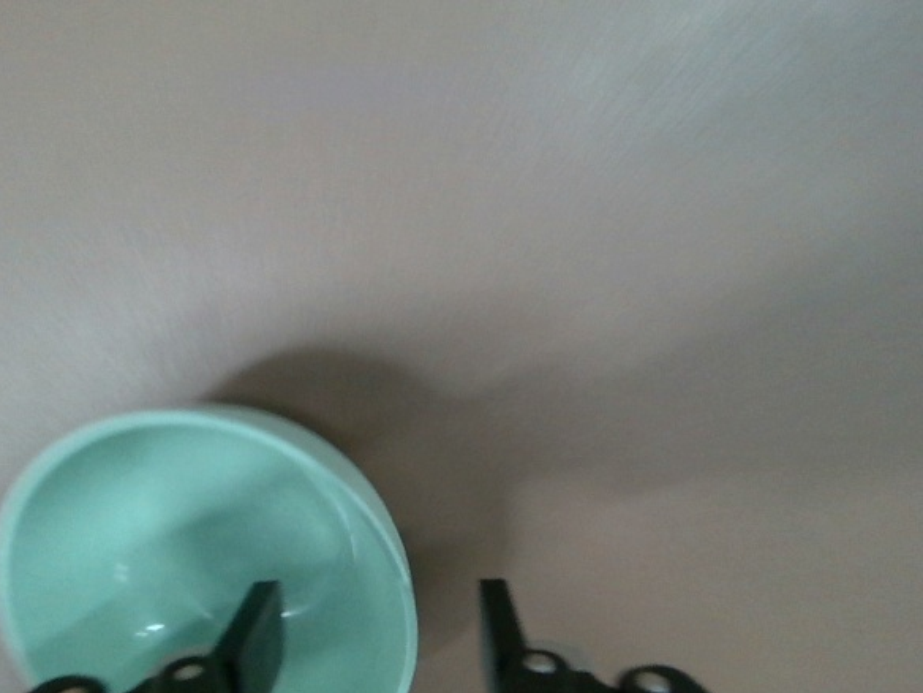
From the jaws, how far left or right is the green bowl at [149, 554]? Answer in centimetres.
left: 8.1 centimetres
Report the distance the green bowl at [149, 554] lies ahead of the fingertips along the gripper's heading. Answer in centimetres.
around 4.3 centimetres
